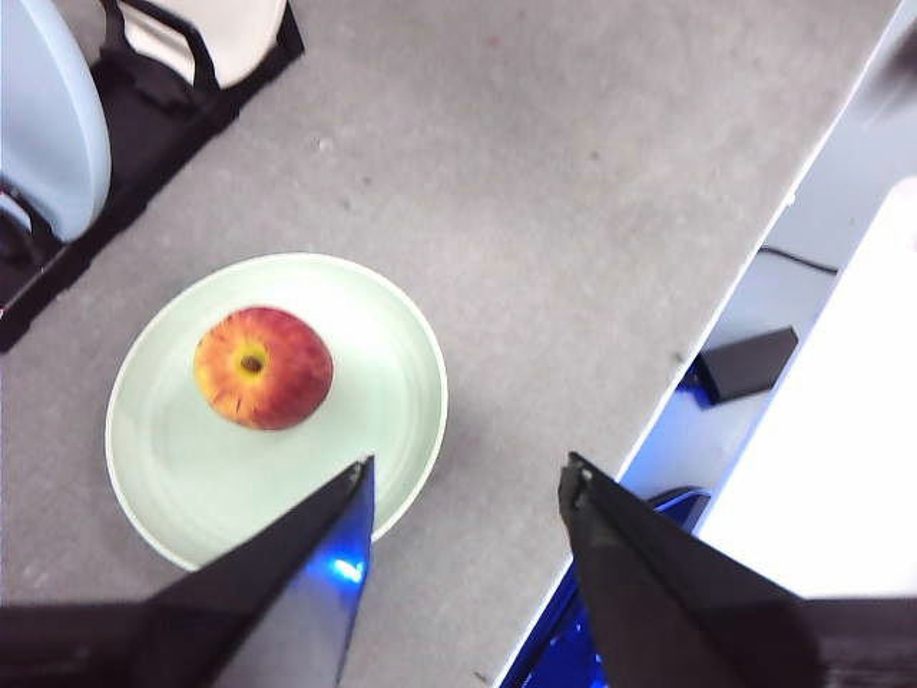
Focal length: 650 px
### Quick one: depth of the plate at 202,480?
The depth is 39.4 centimetres.

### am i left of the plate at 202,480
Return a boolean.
False

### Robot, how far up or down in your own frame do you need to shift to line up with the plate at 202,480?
Estimate: 14.3 centimetres down.

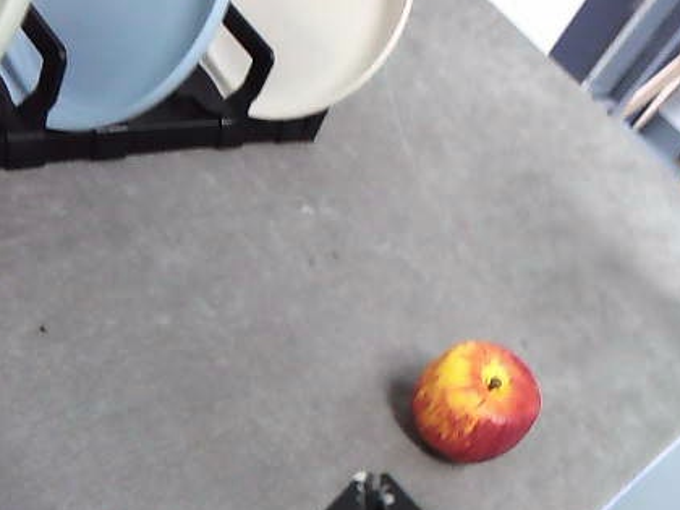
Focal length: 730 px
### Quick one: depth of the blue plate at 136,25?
The depth is 43.0 centimetres.

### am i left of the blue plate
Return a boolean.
False

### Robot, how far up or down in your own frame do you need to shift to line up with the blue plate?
Estimate: 9.9 centimetres up.

